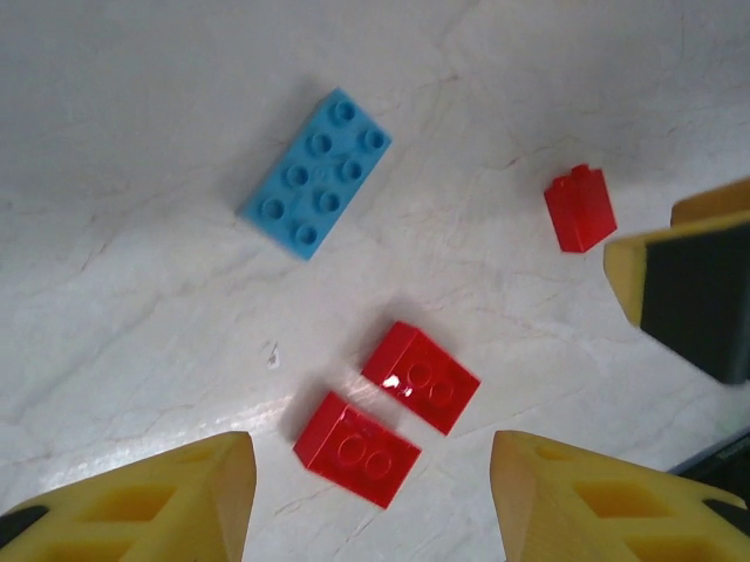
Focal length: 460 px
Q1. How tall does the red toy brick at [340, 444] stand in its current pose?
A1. 2.2 centimetres.

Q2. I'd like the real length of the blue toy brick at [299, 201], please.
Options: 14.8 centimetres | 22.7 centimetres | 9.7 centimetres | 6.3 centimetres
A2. 6.3 centimetres

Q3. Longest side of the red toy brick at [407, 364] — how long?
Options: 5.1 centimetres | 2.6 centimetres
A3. 5.1 centimetres

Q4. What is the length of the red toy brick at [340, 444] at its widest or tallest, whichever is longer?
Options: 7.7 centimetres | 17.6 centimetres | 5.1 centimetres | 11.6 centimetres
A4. 5.1 centimetres

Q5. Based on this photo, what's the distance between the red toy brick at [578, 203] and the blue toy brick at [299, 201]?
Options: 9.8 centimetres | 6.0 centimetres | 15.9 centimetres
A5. 15.9 centimetres

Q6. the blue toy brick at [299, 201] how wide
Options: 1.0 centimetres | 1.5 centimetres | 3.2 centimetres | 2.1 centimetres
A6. 3.2 centimetres

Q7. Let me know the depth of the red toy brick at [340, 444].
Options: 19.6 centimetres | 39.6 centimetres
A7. 19.6 centimetres

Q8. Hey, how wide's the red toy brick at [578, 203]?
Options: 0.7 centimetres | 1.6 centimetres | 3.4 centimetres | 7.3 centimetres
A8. 3.4 centimetres

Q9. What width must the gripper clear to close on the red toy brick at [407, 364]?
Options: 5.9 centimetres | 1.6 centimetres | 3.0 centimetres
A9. 3.0 centimetres

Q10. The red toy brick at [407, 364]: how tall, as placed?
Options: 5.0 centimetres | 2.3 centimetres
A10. 2.3 centimetres

